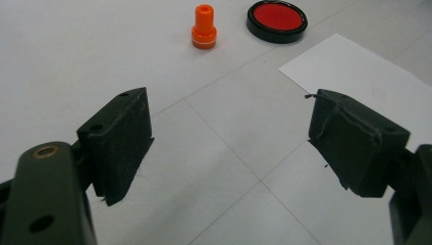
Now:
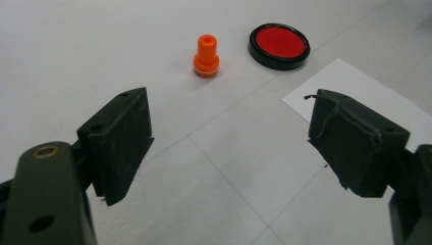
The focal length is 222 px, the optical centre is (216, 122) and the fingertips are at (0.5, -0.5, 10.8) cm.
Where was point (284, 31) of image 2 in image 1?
[282, 7]
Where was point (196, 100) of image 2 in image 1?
[193, 68]
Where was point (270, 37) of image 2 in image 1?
[268, 12]
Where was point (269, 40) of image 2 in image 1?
[267, 15]
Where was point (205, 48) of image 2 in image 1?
[202, 17]
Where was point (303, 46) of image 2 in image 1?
[300, 20]
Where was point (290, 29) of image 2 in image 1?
[288, 5]
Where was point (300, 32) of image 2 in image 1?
[297, 7]
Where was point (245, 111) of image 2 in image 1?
[241, 79]
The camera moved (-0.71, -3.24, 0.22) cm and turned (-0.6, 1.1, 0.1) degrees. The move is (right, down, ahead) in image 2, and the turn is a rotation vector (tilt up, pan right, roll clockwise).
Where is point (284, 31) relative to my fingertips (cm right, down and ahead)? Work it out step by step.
Match in image 1: (282, 7)
Lens distortion: small
With the camera's turn undone = (282, 7) rotated by (0.6, -1.1, -0.1) degrees = (278, 5)
Parallax in y = 5 - 31 = -26 px
Pixels from centre = 5 - 122 = -117 px
Depth = (focal length * move down - pixels from centre * move ahead) / parallax = (222 * (-3.24) - (-117) * 0.22) / (-26) = (-719.28 - (-25.74)) / (-26) = -693.54 / (-26) = 26.7 cm
Right of the camera: about 8.3 cm
Down from the camera: about -11.1 cm
From the fingertips = (right, down, depth) - fingertips = (8.3, -11.1, 26.7) - (0.5, -0.5, 10.8) = (7.8, -10.6, 15.9) cm
Is that point where the fingertips would close? no
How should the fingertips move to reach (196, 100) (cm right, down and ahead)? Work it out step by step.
Match in image 1: (193, 68)
Lens distortion: small
With the camera's turn undone = (193, 68) rotated by (0.6, -1.1, -0.1) degrees = (189, 65)
Parallax in y = 65 - 100 = -35 px
Pixels from centre = 65 - 122 = -57 px
Depth = (focal length * move down - pixels from centre * move ahead) / parallax = (222 * (-3.24) - (-57) * 0.22) / (-35) = (-719.28 - (-12.54)) / (-35) = -706.74 / (-35) = 20.2 cm
Right of the camera = (x - centre x) * depth / focal length = (196 - 216) * 20.2 / 222 = -1.8 cm
Down from the camera = (y - centre y) * depth / focal length = (100 - 122) * 20.2 / 222 = -2.0 cm
From the fingertips = (right, down, depth) - fingertips = (-1.8, -2.0, 20.2) - (0.5, -0.5, 10.8) = (-2.3, -1.5, 9.4) cm
Is that point where the fingertips would close? no
